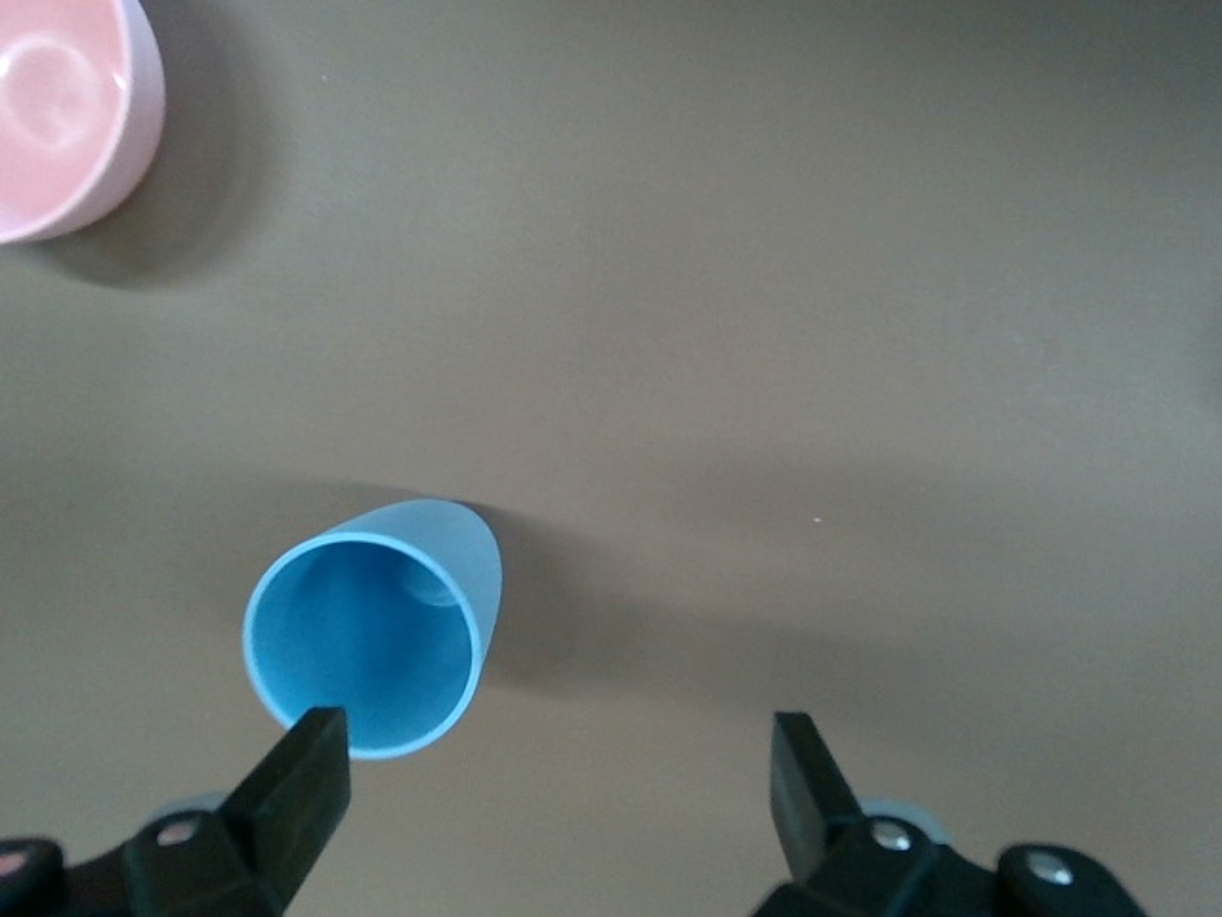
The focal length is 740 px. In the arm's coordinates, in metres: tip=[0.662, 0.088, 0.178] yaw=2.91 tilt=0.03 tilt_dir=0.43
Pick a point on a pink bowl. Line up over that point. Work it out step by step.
Pink bowl: pixel (83, 81)
Where the gripper would land: (599, 537)
Gap right in the picture ≈ -0.212 m
Gap up in the picture ≈ 0.199 m
Picture right, in the arm's axes = (cos(yaw), sin(yaw)) = (cos(2.91), sin(2.91)) = (-0.973, 0.230)
Picture up, in the arm's axes = (-sin(yaw), cos(yaw)) = (-0.230, -0.973)
Move = gap right × picture right + gap up × picture up = -0.212 × (-0.973, 0.230) + 0.199 × (-0.230, -0.973) = (0.161, -0.242) m
New position = tip + move = (0.662, 0.088) + (0.161, -0.242) = (0.823, -0.154) m
Distance to move = √(0.161² + (-0.242)²) = 0.291 m
Lined up already (within 0.02 m)? 0.291 ≥ 0.02, so no
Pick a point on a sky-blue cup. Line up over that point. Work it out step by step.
Sky-blue cup: pixel (371, 621)
Where the gripper would land: (599, 537)
Gap right in the picture ≈ -0.096 m
Gap up in the picture ≈ -0.028 m
Picture right, in the arm's axes = (cos(yaw), sin(yaw)) = (cos(2.91), sin(2.91)) = (-0.973, 0.230)
Picture up, in the arm's axes = (-sin(yaw), cos(yaw)) = (-0.230, -0.973)
Move = gap right × picture right + gap up × picture up = -0.096 × (-0.973, 0.230) + (-0.028) × (-0.230, -0.973) = (0.100, 0.005) m
New position = tip + move = (0.662, 0.088) + (0.100, 0.005) = (0.762, 0.093) m
Distance to move = √(0.100² + 0.005²) = 0.100 m
Lined up already (within 0.02 m)? 0.100 ≥ 0.02, so no
